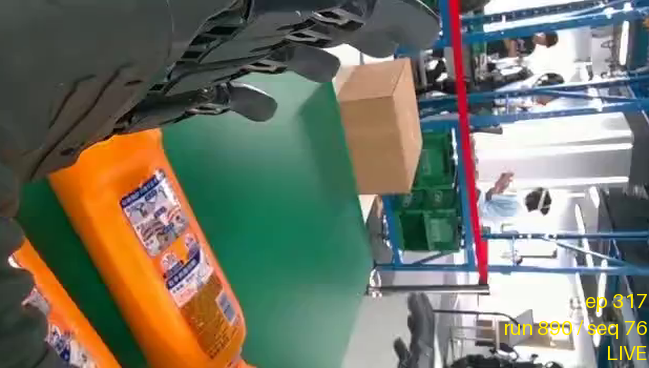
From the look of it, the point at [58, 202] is 30.7 cm from the camera.
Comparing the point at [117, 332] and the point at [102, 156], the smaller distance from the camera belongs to the point at [102, 156].
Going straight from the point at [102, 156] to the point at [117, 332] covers 14.0 cm.
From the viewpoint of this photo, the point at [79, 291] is 31.8 cm away.
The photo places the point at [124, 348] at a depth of 34.8 cm.
